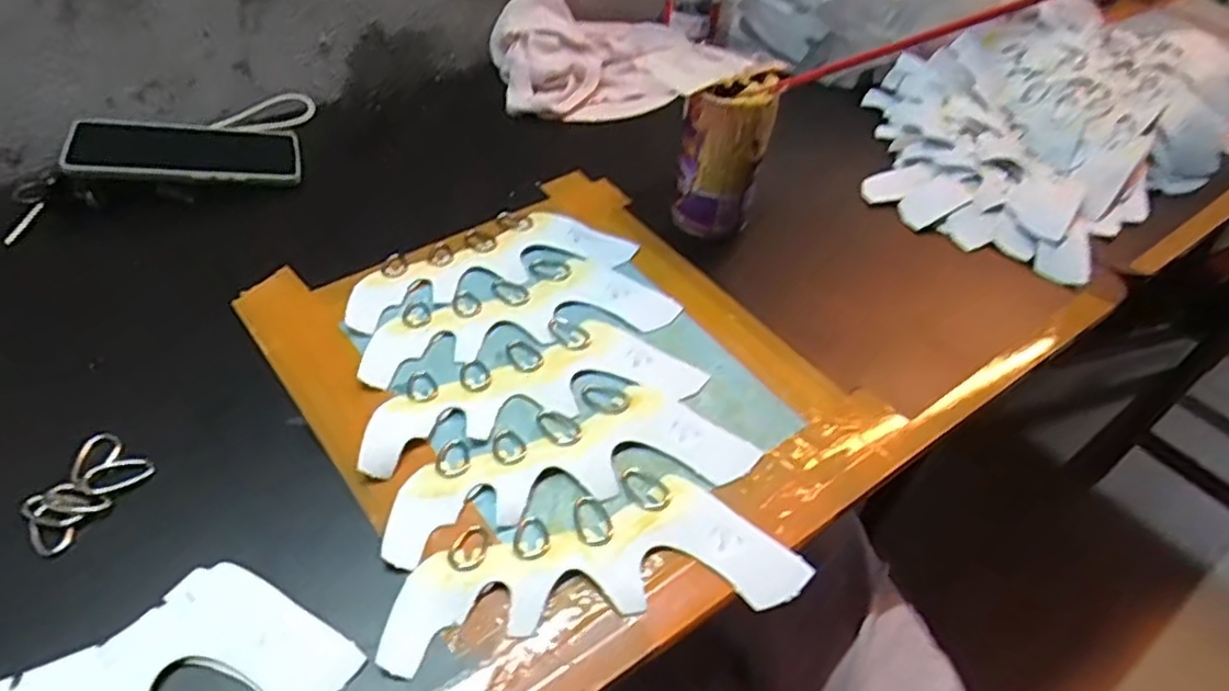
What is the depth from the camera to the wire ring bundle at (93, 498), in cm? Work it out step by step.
Edges: (34, 552), (144, 457)
Real size across the line of sight ≈ 8.0 cm
Apparent size = √((144 - 34)² + (552 - 457)²) = 145 px
Focal length ≈ 730 px
Depth = focal length × real size / apparent size = 730 × 8.0 / 145 = 40.3 cm
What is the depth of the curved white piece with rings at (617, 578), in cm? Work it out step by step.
Edges: (376, 653), (811, 567)
Real size across the line of sight ≈ 23.8 cm
Apparent size = √((811 - 376)² + (653 - 567)²) = 443 px
Depth = focal length × real size / apparent size = 730 × 23.8 / 443 = 39.2 cm
